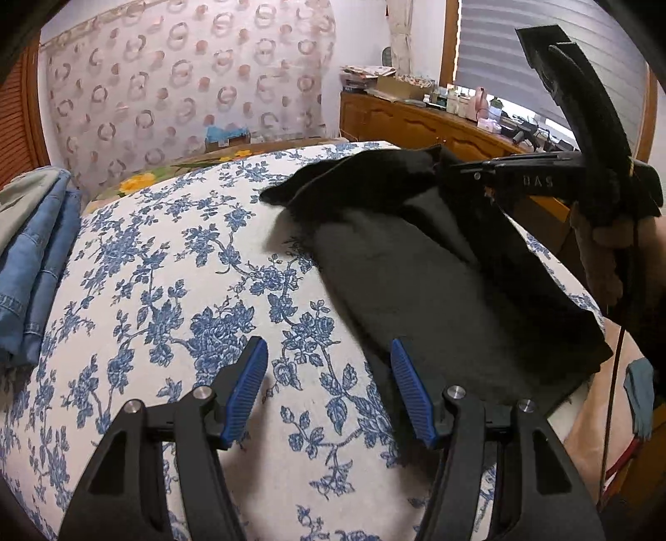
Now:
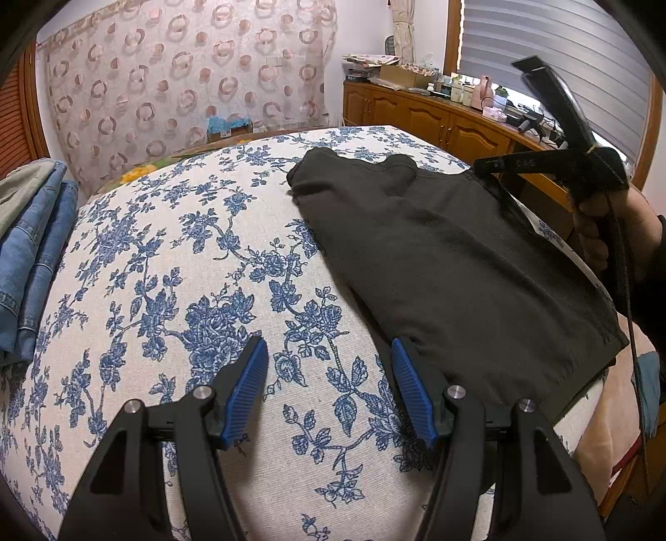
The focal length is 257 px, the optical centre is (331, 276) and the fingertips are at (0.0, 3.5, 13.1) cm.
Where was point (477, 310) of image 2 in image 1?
[458, 321]
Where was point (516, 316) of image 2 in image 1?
[496, 327]
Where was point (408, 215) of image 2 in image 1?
[402, 231]
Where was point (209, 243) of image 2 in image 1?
[212, 257]
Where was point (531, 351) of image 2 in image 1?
[509, 359]
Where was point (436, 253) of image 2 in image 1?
[426, 267]
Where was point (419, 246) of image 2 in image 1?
[411, 261]
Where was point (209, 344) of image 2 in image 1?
[213, 351]
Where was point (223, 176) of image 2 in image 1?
[223, 191]
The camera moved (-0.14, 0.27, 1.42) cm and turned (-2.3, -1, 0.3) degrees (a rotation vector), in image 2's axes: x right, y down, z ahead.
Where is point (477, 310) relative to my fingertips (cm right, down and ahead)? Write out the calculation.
Match in image 1: (458, 321)
Lens distortion: too large to triangulate
Estimated depth ~ 12.9 cm
Right of the camera ~ 8.3 cm
Down from the camera ~ 2.0 cm
Offset = (right, down, depth) - fingertips = (8.3, 2.0, 12.9) - (0.0, 3.5, 13.1) = (8.3, -1.5, -0.2) cm
Between the fingers? no
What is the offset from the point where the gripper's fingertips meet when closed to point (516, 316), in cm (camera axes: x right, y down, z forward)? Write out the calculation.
Match in image 1: (496, 327)
Lens distortion: too large to triangulate
Estimated depth ~ 12.8 cm
Right of the camera ~ 11.5 cm
Down from the camera ~ 2.5 cm
Offset = (right, down, depth) - fingertips = (11.5, 2.5, 12.8) - (0.0, 3.5, 13.1) = (11.5, -1.0, -0.3) cm
Between the fingers? no
